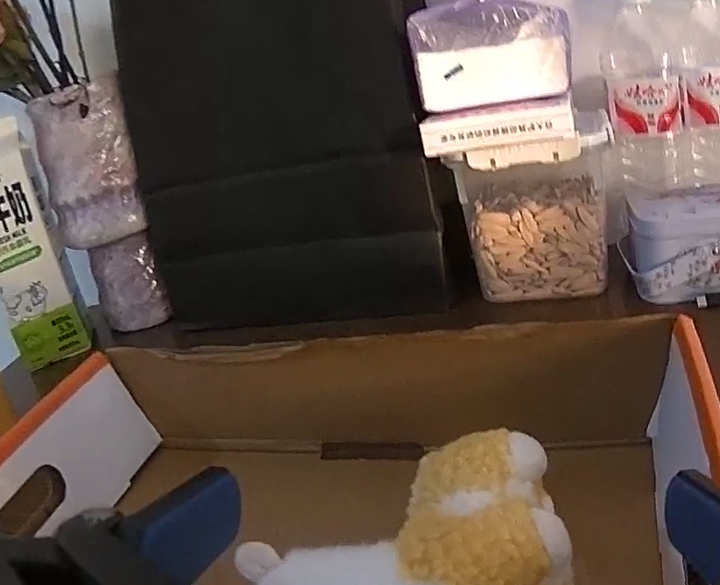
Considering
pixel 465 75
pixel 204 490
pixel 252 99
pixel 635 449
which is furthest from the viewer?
pixel 252 99

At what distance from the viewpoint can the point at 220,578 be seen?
0.284 meters

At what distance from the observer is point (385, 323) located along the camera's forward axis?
50.6 centimetres

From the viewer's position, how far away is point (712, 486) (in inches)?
4.17

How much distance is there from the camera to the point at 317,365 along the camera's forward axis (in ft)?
1.092

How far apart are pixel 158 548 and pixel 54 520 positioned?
26.0cm

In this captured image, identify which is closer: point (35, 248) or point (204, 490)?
point (204, 490)

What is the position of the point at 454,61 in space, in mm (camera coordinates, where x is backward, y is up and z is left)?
(-404, 150, -58)

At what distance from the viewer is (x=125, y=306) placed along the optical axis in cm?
60.8

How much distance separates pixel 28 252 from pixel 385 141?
1.145ft

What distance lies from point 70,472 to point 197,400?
0.284 ft

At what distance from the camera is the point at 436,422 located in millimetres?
324

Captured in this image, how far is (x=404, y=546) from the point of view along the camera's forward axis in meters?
0.204

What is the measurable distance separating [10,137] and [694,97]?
59.4 centimetres

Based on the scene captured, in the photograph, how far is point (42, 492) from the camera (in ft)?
1.018

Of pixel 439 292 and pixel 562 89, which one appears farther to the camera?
pixel 439 292

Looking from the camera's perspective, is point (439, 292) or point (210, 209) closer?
point (439, 292)

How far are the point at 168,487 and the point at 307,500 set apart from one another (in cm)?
9.4

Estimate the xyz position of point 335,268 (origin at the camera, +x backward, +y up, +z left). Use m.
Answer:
(-0.514, 0.019, 0.019)

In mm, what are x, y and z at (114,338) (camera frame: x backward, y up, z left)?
(-613, -43, 243)

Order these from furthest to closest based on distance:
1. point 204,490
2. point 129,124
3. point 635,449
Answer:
point 129,124 > point 635,449 > point 204,490

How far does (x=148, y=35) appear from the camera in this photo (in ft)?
1.616

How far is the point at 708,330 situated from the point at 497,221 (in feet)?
0.545
